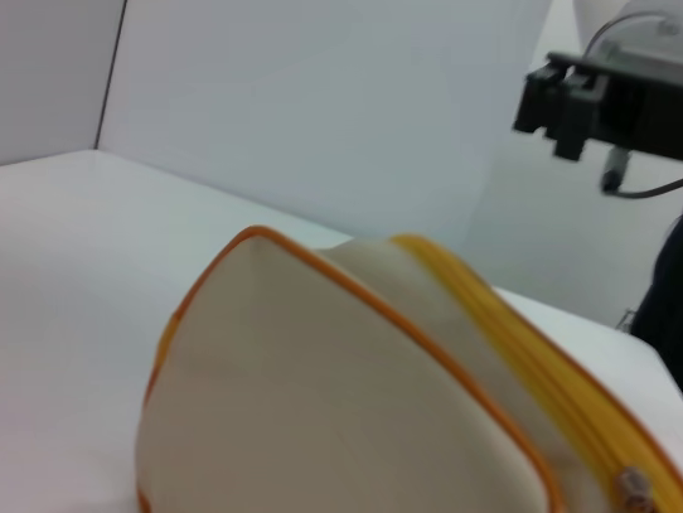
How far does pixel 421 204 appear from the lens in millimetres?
770

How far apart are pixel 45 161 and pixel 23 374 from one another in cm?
38.7

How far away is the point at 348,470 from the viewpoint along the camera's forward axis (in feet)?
0.728

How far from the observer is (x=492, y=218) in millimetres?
1739

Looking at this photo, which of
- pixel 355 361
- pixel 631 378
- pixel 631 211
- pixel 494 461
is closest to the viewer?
pixel 494 461

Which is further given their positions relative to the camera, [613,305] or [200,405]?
[613,305]

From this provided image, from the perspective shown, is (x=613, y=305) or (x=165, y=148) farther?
(x=613, y=305)

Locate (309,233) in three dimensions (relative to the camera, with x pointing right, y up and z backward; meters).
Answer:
(-0.031, 0.022, -0.733)

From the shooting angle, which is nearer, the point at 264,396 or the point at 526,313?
the point at 264,396

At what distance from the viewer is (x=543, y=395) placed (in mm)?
233

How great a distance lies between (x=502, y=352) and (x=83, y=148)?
638 millimetres

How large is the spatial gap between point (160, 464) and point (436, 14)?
22.30 inches

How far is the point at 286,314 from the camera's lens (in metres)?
0.251

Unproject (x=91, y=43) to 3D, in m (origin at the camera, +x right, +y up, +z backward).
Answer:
(-0.239, 0.204, -0.731)

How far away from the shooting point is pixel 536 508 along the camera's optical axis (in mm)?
191

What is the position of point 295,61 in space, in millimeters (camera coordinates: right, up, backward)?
(-45, 193, -756)

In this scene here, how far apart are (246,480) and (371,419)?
0.169ft

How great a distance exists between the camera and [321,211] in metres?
0.783

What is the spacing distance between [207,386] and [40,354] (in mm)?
160

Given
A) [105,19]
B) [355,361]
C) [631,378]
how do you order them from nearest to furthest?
[355,361]
[631,378]
[105,19]

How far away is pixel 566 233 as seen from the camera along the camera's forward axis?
5.616 feet

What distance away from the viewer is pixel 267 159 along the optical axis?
0.781 metres

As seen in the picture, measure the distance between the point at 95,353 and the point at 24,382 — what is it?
0.048m
